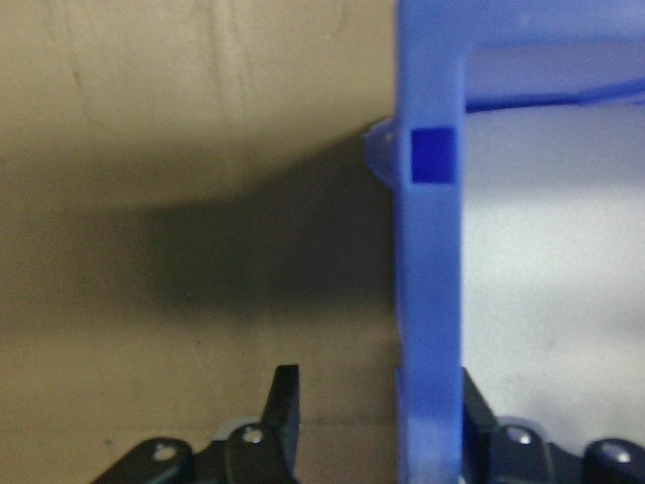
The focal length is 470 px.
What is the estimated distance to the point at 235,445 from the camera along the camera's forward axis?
109mm

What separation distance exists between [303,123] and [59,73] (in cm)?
11.9

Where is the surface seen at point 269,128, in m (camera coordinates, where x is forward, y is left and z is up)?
(0.227, 0.028, 0.055)

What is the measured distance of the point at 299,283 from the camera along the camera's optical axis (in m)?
0.243

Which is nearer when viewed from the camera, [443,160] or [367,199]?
[443,160]

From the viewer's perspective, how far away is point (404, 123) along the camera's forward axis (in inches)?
3.07

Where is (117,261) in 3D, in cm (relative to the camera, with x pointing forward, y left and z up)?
(24.3, 10.9, -1.0)

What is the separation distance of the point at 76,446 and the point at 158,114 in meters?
0.194

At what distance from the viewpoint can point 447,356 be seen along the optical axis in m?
0.088

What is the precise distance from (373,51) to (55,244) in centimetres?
18.7

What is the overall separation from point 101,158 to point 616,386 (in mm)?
275

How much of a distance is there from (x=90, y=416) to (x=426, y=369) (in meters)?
0.243

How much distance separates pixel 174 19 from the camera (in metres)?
0.217

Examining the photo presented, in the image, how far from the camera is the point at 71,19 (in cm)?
21.8

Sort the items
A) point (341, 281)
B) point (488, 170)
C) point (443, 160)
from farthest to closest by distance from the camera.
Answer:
point (341, 281) → point (488, 170) → point (443, 160)

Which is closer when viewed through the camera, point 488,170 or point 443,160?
point 443,160

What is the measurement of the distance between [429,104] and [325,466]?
241 mm

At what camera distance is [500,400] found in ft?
0.739

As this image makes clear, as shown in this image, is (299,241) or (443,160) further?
(299,241)

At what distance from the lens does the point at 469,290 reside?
21.6 cm

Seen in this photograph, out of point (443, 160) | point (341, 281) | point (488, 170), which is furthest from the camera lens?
point (341, 281)

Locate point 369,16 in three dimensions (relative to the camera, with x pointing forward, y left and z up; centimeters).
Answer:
(21.5, -2.0, 10.4)

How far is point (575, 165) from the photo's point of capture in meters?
0.205
